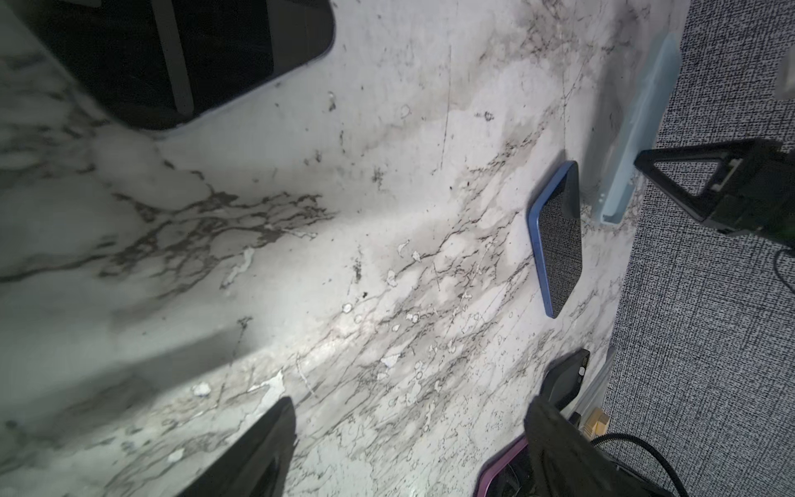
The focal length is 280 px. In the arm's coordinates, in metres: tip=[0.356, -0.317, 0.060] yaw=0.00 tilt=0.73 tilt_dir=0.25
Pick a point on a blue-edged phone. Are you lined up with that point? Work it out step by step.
Blue-edged phone: pixel (553, 214)
Going straight down, the gripper lands at: (333, 343)
Offset right in the image ≈ 0.194 m
Offset up in the image ≈ 0.038 m
Image right, in the arm's axes = (cos(yaw), sin(yaw)) = (cos(0.00), sin(0.00)) = (1.000, 0.000)
Image up, in the arm's axes = (-sin(yaw), cos(yaw)) = (0.000, 1.000)
Move = offset right · image right + offset up · image up = 0.194 · (1.000, 0.000) + 0.038 · (0.000, 1.000) = (0.194, 0.038) m
Target = tip + move = (0.356, -0.317) + (0.194, 0.038) = (0.550, -0.279) m
Distance to move = √(0.194² + 0.038²) = 0.198 m
Lined up (within 0.02 m)? 0.198 ≥ 0.02, so no
